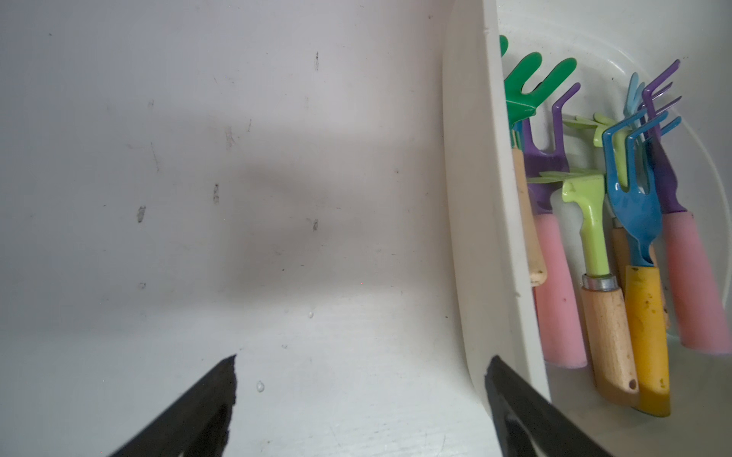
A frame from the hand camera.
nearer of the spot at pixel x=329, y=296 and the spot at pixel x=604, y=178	the spot at pixel x=329, y=296
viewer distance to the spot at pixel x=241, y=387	0.144 m
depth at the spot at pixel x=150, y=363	0.136 m
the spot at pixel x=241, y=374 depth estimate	0.146 m
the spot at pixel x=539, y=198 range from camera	0.206 m
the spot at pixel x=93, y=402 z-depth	0.128 m
